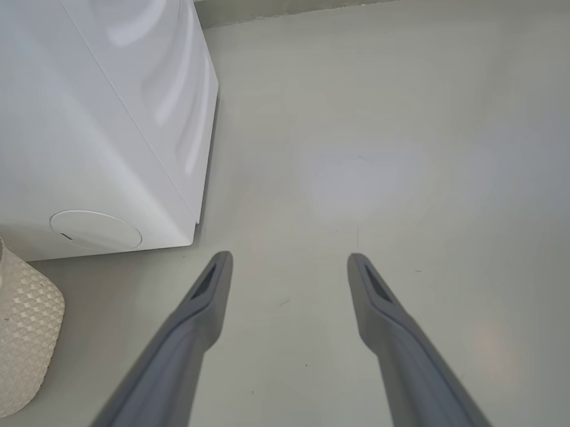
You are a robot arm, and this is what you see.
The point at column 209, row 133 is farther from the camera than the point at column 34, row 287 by 16.0 cm.
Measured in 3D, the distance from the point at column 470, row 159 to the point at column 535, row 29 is 44.8 cm.
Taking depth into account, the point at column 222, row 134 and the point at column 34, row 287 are 36.9 cm apart.
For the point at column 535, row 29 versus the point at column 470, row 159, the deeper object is the point at column 535, row 29.
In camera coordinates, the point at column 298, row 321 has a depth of 34.8 cm.
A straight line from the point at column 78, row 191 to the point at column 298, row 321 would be 28.0 cm long.
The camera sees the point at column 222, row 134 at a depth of 54.9 cm.
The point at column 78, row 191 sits 29.4 cm from the camera.
